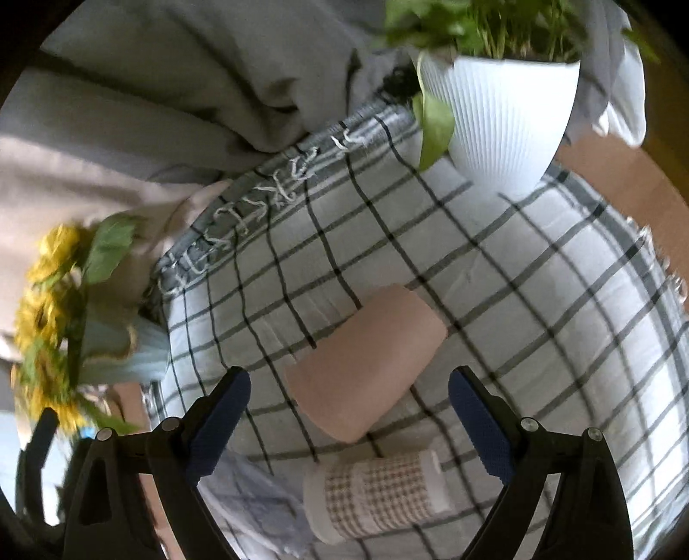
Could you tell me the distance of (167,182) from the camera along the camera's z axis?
305mm

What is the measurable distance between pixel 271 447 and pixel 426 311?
20.9cm

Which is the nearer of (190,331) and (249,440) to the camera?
(249,440)

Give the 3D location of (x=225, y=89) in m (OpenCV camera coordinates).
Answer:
(-0.127, -0.214, 0.190)

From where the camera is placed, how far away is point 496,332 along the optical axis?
7.52 inches

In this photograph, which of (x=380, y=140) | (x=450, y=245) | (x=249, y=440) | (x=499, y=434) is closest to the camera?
(x=499, y=434)

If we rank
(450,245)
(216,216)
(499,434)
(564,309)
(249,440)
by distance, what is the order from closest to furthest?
(499,434) < (564,309) < (450,245) < (249,440) < (216,216)

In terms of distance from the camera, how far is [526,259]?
0.20m

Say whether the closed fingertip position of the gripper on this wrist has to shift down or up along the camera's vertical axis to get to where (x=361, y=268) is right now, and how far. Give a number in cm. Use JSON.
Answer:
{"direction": "up", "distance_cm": 6.4}

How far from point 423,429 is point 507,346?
9.7 centimetres

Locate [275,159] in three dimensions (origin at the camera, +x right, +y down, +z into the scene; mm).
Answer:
(-92, -176, 300)

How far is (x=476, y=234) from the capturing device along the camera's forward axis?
0.726 ft

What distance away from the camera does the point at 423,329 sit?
6.85 inches

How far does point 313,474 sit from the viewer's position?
0.17 metres

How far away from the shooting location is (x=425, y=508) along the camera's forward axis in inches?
5.03

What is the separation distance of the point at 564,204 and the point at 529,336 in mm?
144

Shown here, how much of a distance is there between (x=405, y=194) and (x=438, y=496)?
27.5 centimetres

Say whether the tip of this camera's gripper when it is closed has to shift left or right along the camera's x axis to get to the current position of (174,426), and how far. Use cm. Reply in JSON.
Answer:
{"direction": "left", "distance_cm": 5.6}

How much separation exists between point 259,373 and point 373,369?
0.519ft

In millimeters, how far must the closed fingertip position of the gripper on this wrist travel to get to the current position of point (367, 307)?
69

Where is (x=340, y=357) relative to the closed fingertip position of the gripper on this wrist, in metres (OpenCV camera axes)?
(-0.006, 0.004, 0.042)

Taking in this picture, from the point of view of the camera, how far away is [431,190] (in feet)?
0.83

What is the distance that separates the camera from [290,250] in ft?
0.99

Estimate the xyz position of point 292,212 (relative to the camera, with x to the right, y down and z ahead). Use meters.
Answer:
(-0.070, -0.106, 0.317)

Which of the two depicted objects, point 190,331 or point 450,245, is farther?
point 190,331

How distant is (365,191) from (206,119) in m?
0.21
